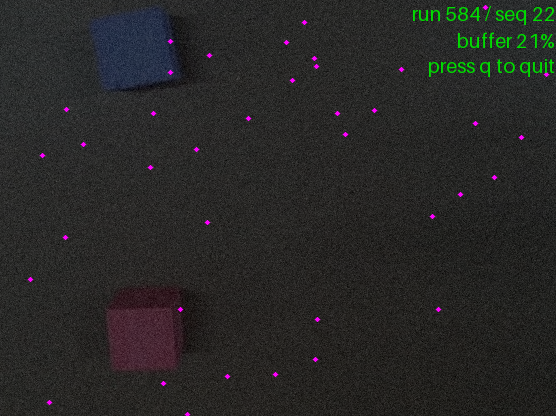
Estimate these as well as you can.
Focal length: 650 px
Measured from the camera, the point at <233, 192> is 0.607 meters away.
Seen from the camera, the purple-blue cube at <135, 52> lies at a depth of 0.524 meters.
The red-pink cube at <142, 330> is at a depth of 0.568 meters.
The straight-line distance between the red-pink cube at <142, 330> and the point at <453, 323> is 0.299 meters.
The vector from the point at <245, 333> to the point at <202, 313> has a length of 0.047 meters.
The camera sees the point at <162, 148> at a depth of 0.597 meters.
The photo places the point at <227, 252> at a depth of 0.617 meters.
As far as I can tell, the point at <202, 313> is 0.628 meters from the camera.
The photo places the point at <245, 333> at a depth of 0.633 meters.
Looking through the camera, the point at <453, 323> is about 0.639 meters away.
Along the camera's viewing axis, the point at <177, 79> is 0.584 meters out.
